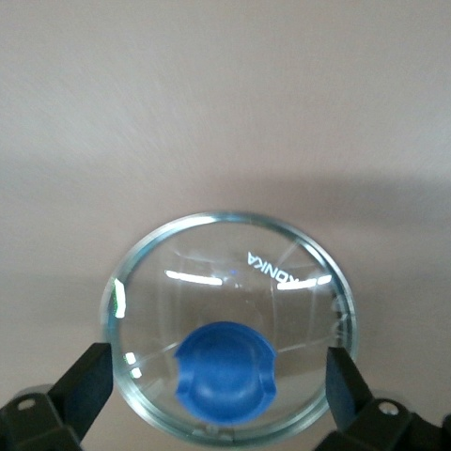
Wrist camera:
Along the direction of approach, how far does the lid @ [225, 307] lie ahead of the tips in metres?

0.084 m.

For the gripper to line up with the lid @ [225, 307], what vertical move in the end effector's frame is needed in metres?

Up by 0.002 m.

